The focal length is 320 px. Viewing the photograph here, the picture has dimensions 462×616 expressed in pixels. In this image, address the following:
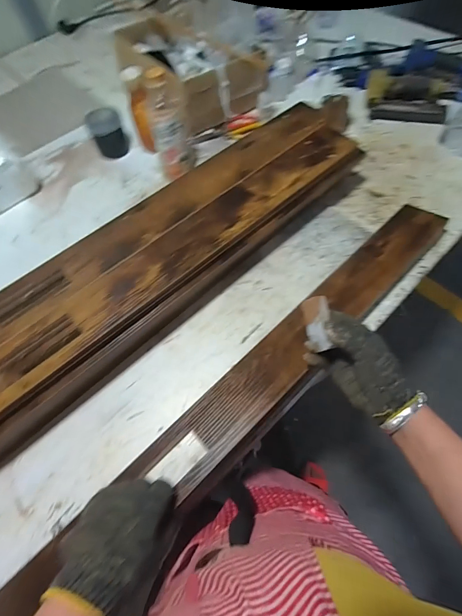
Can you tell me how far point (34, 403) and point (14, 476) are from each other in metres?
0.13

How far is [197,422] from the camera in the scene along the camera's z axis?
45.4 cm

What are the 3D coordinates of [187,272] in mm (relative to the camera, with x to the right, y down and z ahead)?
(-65, -54, 477)

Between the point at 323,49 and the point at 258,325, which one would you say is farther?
the point at 323,49

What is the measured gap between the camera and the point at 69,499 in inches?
16.95

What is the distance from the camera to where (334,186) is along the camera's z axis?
69.1cm

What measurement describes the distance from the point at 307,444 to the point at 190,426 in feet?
3.22

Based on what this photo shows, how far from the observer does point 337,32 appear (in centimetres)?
105.6

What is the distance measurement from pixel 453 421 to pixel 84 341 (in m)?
1.57

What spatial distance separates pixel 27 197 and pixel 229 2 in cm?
60.6

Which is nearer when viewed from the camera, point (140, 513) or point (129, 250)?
point (140, 513)

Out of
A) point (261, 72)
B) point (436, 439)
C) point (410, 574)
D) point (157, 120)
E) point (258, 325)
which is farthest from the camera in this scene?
point (410, 574)

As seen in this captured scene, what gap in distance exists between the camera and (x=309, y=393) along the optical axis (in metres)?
1.30

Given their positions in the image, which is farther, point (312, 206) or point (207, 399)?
point (312, 206)

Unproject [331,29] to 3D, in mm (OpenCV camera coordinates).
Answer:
(336, -936, 1061)

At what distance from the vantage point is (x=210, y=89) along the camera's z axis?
732 millimetres

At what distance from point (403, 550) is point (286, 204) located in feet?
4.11

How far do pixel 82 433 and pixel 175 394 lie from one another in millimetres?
147

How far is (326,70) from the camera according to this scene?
2.877 ft

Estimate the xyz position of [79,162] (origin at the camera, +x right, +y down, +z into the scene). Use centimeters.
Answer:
(-36.3, -34.8, 75.8)

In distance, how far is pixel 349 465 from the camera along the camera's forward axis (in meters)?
1.23

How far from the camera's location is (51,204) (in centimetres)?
69.5

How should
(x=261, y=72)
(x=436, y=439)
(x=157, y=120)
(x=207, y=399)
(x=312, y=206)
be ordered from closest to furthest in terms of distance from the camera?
(x=436, y=439) < (x=207, y=399) < (x=157, y=120) < (x=312, y=206) < (x=261, y=72)
